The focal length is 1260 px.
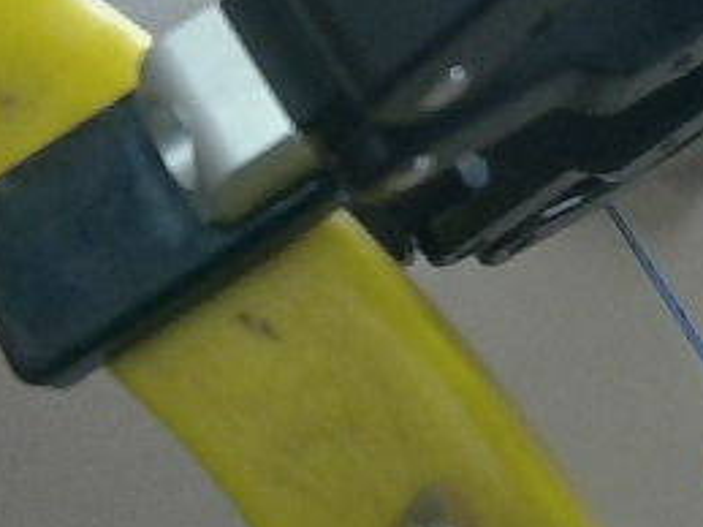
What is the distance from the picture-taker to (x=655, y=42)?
0.13 m

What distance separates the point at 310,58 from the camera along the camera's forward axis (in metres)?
0.12

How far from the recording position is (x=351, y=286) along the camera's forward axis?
0.14m

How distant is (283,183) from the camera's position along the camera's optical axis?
13.3 cm

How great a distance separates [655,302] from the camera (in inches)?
24.85

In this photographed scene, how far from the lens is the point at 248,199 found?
0.13 metres

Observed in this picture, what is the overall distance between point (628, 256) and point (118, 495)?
325 mm

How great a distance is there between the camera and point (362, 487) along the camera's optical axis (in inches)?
5.52

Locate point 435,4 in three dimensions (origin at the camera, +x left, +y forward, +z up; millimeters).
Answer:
(-7, 110, 23)

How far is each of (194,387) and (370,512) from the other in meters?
0.02

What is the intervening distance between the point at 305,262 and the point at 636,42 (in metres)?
0.04

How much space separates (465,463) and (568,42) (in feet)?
0.15

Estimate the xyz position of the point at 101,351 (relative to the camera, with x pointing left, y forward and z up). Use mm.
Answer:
(27, 140, -9)

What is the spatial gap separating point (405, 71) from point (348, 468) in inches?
1.92

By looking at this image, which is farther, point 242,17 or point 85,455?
point 85,455

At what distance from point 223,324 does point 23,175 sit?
0.089 ft

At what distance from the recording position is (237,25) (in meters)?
0.13

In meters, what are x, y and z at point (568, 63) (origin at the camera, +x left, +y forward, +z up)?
(-0.023, 0.130, 0.021)

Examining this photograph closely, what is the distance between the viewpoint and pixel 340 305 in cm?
14.2
